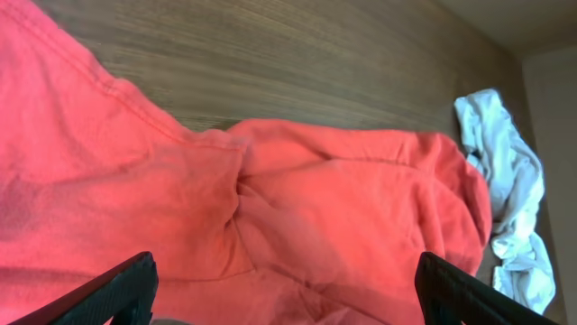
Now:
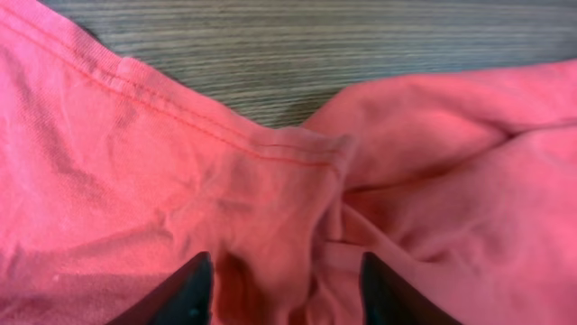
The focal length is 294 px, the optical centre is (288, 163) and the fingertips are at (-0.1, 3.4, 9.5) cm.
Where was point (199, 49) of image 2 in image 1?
[163, 82]
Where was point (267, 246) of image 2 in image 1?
[191, 192]
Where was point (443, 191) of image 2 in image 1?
[290, 179]
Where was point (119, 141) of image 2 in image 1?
[105, 125]
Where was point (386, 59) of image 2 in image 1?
[269, 110]
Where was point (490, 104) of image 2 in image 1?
[320, 143]
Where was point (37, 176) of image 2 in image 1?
[44, 135]
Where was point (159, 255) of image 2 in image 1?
[118, 191]
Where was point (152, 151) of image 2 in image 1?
[125, 135]
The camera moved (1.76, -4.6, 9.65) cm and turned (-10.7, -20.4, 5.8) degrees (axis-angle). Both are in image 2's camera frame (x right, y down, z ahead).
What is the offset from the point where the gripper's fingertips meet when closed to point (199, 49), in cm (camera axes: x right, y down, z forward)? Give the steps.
Match in image 1: (163, 82)
Lens distortion: small
Without the rotation = (163, 82) rotated by (10.7, 20.4, -5.8) degrees = (261, 37)
Parallax in x = 261 − 199 = 62 px
Pixels from centre = 261 − 288 = -27 px
Depth = (focal length × move right − pixels from centre × move ahead) ÷ parallax = (294 × 1.76 − (-27) × 9.65) ÷ 62 = (517.44 − (-260.55)) ÷ 62 = 777.99 ÷ 62 = 12.5 cm
Right of the camera = (x − centre x) × depth ÷ focal length = (199 − 288) × 12.5 ÷ 294 = -3.8 cm
Down from the camera = (y − centre y) × depth ÷ focal length = (49 − 163) × 12.5 ÷ 294 = -4.8 cm
Offset = (right, down, depth) − fingertips = (-3.8, -4.8, 12.5) − (-0.1, 3.4, 9.5) = (-3.7, -8.2, 3.0) cm
Would closing now pinch that exact spot? no
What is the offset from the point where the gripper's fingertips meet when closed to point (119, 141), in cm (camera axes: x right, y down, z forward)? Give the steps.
Match in image 1: (105, 125)
Lens distortion: small
Without the rotation = (105, 125) rotated by (10.7, 20.4, -5.8) degrees = (220, 88)
Parallax in x = 220 − 119 = 101 px
Pixels from centre = 220 − 288 = -68 px
Depth = (focal length × move right − pixels from centre × move ahead) ÷ parallax = (294 × 1.76 − (-68) × 9.65) ÷ 101 = (517.44 − (-656.2)) ÷ 101 = 1173.64 ÷ 101 = 11.6 cm
Right of the camera = (x − centre x) × depth ÷ focal length = (119 − 288) × 11.6 ÷ 294 = -6.7 cm
Down from the camera = (y − centre y) × depth ÷ focal length = (141 − 163) × 11.6 ÷ 294 = -0.9 cm
Offset = (right, down, depth) − fingertips = (-6.7, -0.9, 11.6) − (-0.1, 3.4, 9.5) = (-6.6, -4.3, 2.1) cm
Would closing now pinch that exact spot? no
